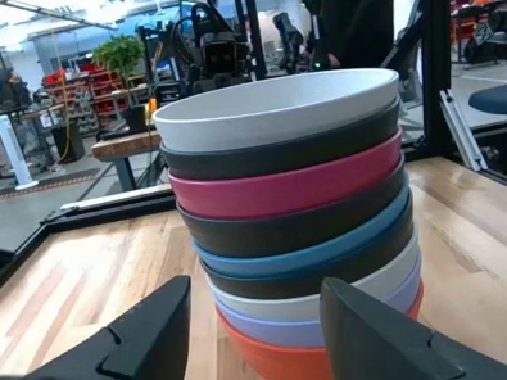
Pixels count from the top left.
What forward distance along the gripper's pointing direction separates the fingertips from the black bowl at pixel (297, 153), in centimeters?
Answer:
About 10.5 centimeters.
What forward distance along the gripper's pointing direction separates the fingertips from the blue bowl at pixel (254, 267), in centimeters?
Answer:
About 12.0 centimeters.
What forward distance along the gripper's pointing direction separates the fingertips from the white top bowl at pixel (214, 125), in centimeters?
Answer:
About 11.0 centimeters.
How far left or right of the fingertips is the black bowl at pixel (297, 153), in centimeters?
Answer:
Right 2.4 centimeters.
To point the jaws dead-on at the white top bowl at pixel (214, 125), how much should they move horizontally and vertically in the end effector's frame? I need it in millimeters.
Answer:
Left 15 millimeters, up 32 millimeters.
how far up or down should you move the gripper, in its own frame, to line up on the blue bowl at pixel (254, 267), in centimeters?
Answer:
Down 4.9 centimeters.
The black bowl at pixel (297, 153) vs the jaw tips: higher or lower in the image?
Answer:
Higher.
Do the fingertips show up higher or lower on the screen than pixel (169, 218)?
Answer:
Lower.
